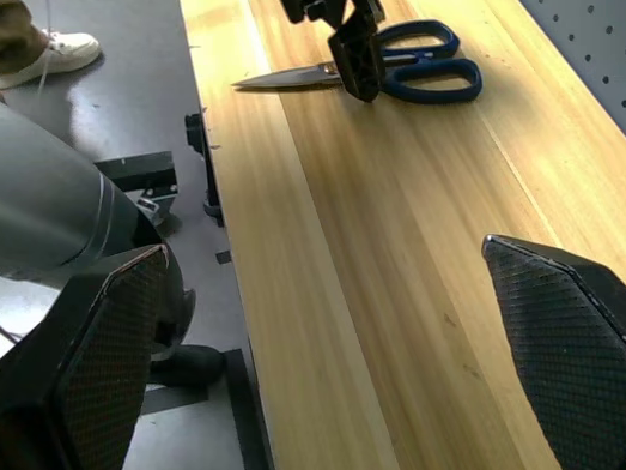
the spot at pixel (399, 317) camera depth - 26 centimeters
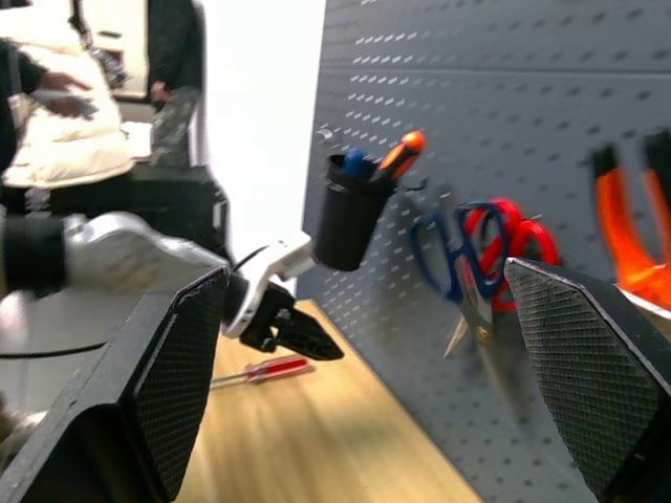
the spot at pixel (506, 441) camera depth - 38 centimeters
